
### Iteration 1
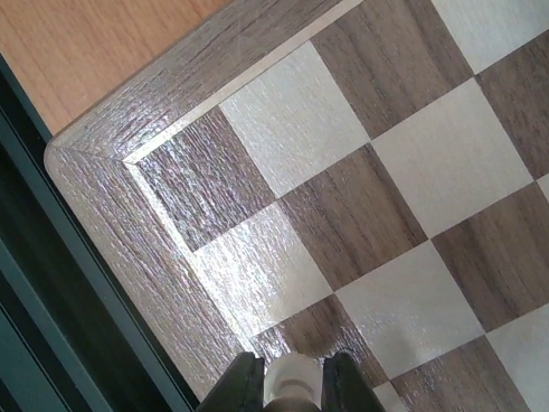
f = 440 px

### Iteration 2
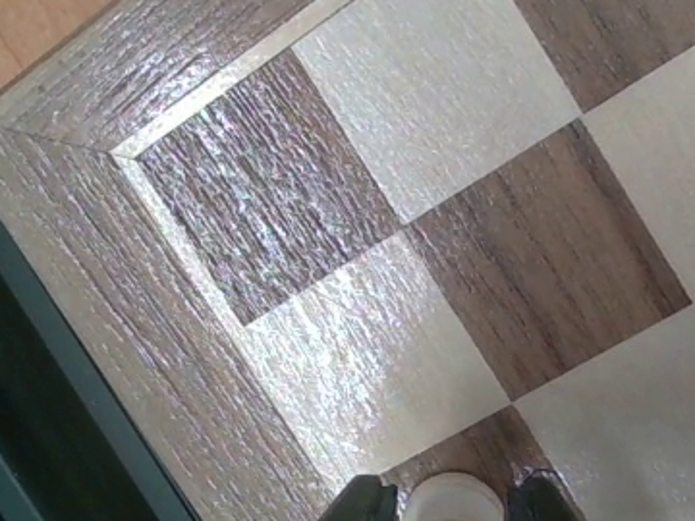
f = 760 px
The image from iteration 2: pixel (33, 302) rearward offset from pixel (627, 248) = 3.3 inches
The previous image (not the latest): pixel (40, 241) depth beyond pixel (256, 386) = 4.3 inches
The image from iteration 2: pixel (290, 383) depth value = 4.7 inches
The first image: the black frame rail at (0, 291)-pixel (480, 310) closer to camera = pixel (480, 310)
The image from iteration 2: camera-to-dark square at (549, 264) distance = 4.1 inches
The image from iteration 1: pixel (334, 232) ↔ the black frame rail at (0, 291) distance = 5.6 inches
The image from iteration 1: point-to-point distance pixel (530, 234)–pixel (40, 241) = 7.0 inches
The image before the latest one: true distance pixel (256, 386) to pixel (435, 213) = 2.6 inches
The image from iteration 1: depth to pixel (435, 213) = 4.5 inches
